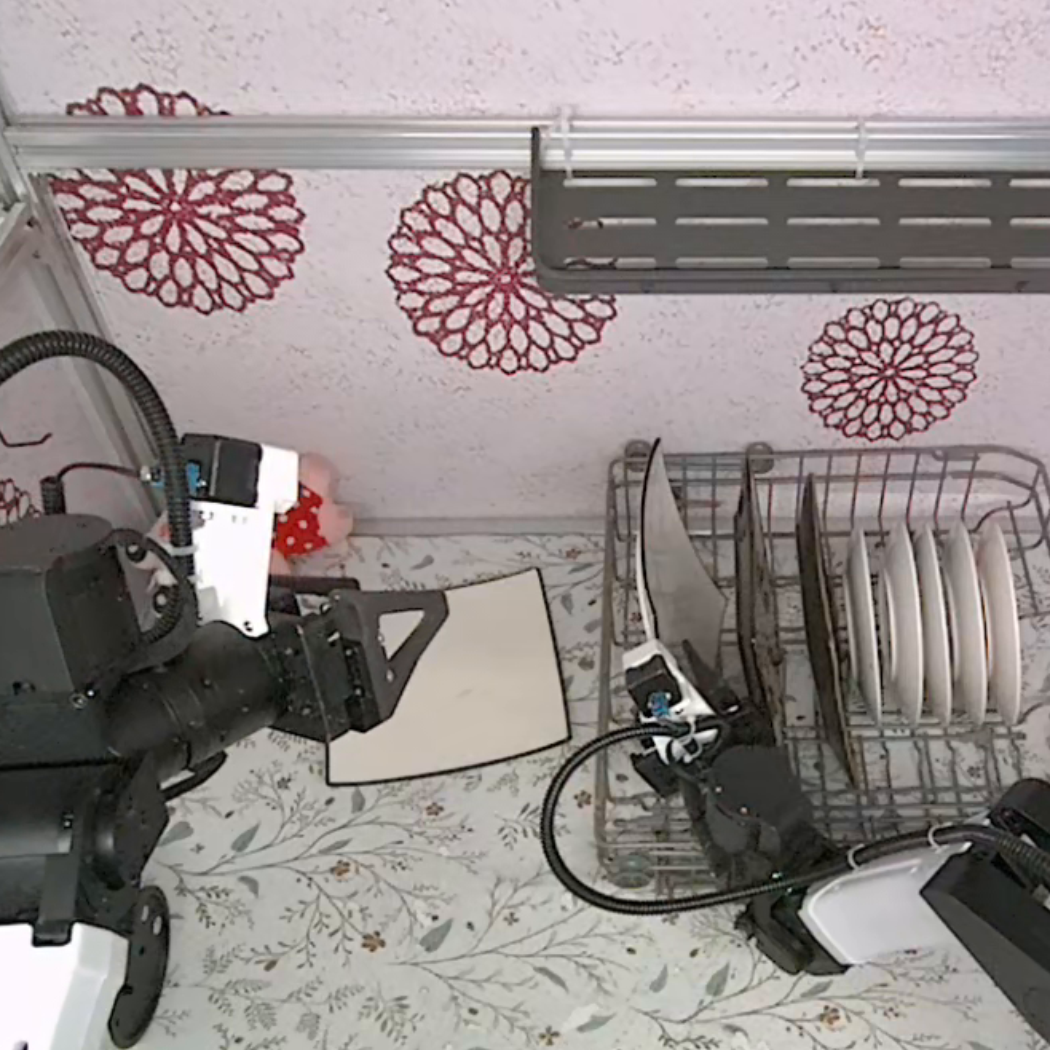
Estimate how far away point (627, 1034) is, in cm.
89.6
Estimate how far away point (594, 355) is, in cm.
112.1
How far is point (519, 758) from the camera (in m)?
1.04
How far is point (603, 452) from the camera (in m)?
1.21
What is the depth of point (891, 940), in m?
0.72
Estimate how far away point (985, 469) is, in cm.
120.0
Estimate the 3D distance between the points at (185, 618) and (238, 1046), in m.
0.49
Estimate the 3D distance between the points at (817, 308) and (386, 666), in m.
0.65
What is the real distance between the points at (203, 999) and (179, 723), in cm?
47.8
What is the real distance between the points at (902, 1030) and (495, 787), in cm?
39.3
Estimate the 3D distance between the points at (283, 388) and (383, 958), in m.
0.55
